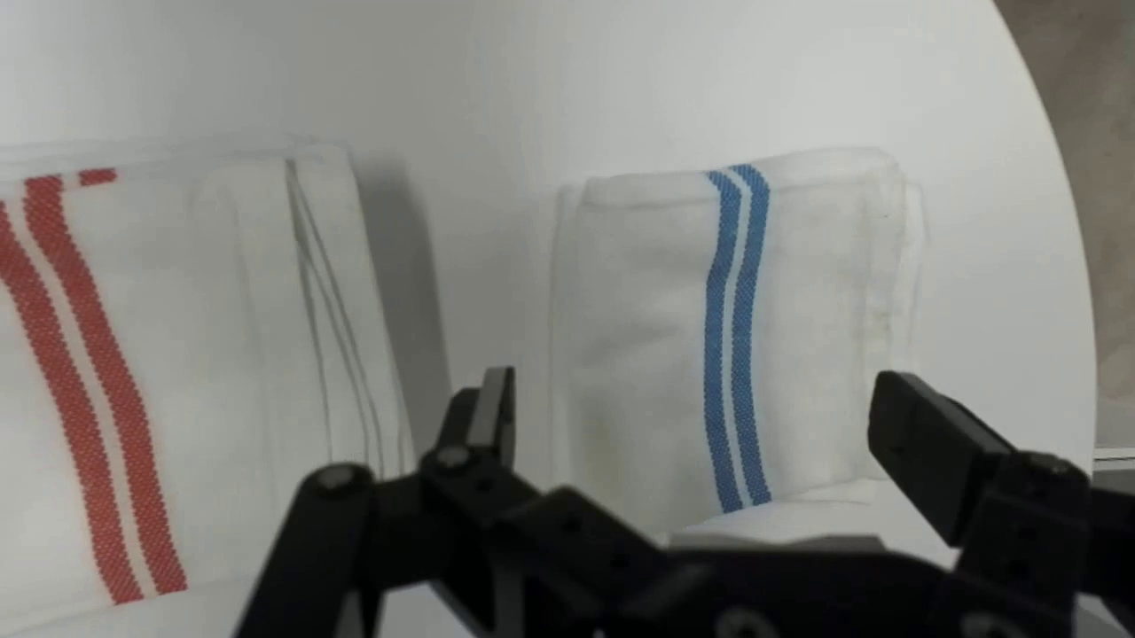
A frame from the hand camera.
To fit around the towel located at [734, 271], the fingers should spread 6.5 inches.
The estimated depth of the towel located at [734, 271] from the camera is 10.1 inches.
